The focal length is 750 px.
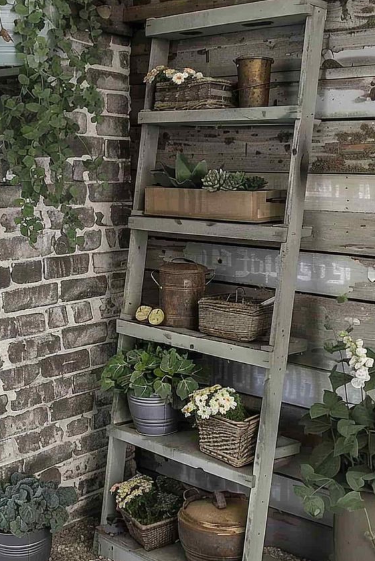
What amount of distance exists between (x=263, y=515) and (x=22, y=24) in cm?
167

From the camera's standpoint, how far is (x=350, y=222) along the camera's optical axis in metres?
2.44

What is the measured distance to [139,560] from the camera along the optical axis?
2.60 m

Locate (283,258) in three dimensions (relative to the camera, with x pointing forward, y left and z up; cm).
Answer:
(230, -29, 7)

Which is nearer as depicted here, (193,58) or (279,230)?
(279,230)

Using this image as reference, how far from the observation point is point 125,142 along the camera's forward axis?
9.92ft

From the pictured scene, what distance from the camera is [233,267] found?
2.76m

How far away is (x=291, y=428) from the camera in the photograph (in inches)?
104

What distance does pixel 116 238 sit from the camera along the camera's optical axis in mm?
3025

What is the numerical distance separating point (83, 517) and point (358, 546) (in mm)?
1197

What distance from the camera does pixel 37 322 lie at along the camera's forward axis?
108 inches

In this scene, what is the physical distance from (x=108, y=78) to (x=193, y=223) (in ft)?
2.59

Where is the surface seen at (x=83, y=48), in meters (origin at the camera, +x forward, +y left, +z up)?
(2.81, 0.38, 0.86)

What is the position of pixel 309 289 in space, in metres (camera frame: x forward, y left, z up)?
(2.55, -0.41, -0.03)

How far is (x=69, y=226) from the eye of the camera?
8.45 feet

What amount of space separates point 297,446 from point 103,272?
103 centimetres

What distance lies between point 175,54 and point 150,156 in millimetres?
428

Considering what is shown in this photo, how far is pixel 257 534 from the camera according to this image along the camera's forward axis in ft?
7.71

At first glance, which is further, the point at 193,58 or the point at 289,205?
the point at 193,58

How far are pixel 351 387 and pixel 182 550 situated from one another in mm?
836
